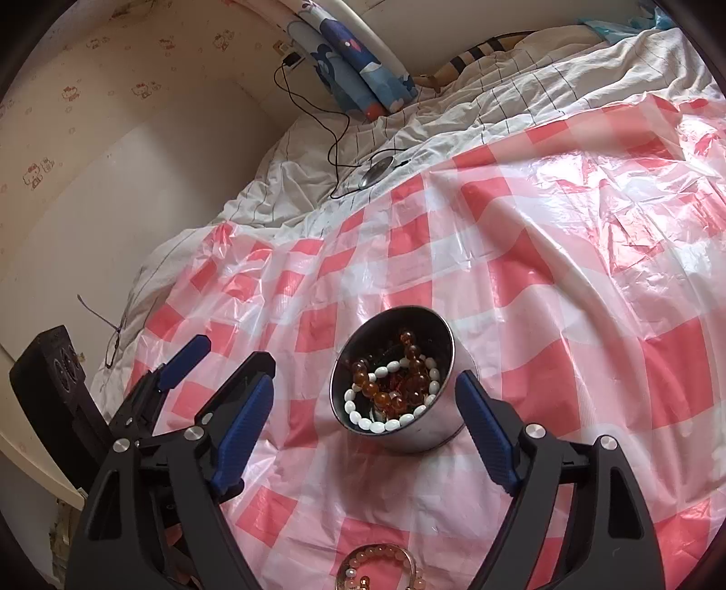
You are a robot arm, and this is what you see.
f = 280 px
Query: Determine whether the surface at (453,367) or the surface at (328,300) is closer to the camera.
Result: the surface at (453,367)
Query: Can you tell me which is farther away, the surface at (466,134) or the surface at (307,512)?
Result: the surface at (466,134)
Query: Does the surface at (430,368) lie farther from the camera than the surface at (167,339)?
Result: no
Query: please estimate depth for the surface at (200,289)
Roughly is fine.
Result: about 0.43 m
